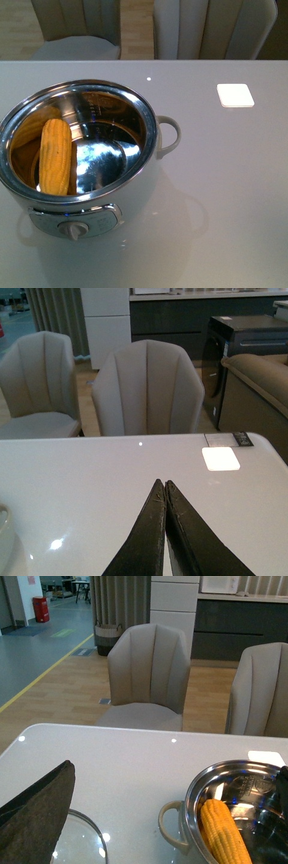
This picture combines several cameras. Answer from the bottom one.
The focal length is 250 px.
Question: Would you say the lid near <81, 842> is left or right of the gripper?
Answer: left

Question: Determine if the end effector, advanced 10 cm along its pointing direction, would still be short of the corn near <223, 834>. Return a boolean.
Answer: true

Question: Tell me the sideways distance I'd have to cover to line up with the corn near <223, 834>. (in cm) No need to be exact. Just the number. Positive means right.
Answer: 9

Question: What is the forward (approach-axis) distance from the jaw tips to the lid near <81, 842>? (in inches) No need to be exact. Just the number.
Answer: 8

